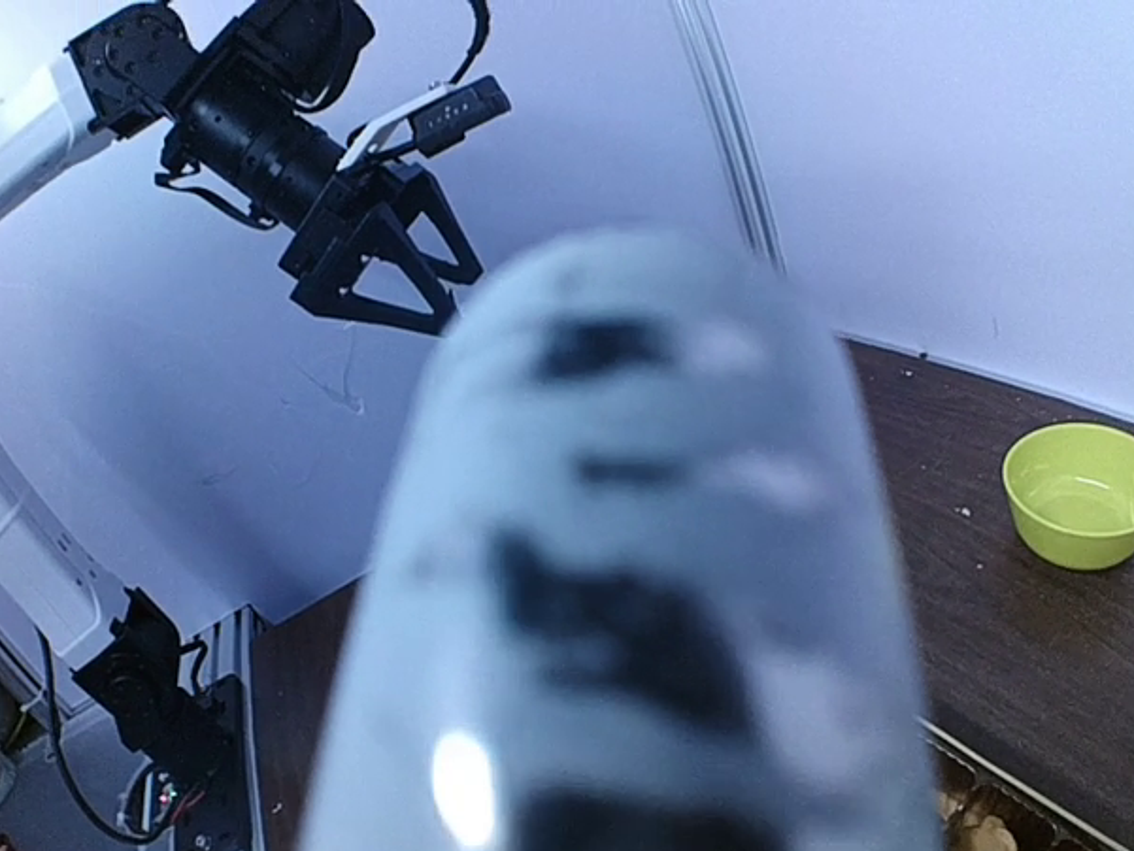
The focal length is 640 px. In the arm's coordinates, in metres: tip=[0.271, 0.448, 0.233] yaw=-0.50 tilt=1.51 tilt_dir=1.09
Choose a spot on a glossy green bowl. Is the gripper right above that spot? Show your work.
Glossy green bowl: pixel (1089, 489)
Spot straight below the gripper: below the image
Gap right in the image ≈ 0.285 m
Gap up in the image ≈ 0.235 m
Image right, in the arm's axes = (cos(yaw), sin(yaw)) = (cos(-0.50), sin(-0.50)) = (0.878, -0.479)
Image up, in the arm's axes = (-sin(yaw), cos(yaw)) = (0.479, 0.878)
Move = gap right × image right + gap up × image up = 0.285 × (0.878, -0.479) + 0.235 × (0.479, 0.878) = (0.363, 0.070) m
Target = tip + move = (0.271, 0.448) + (0.363, 0.070) = (0.634, 0.518) m
Distance to move = √(0.363² + 0.070²) = 0.370 m
Lined up (within 0.02 m)? 0.370 ≥ 0.02, so no
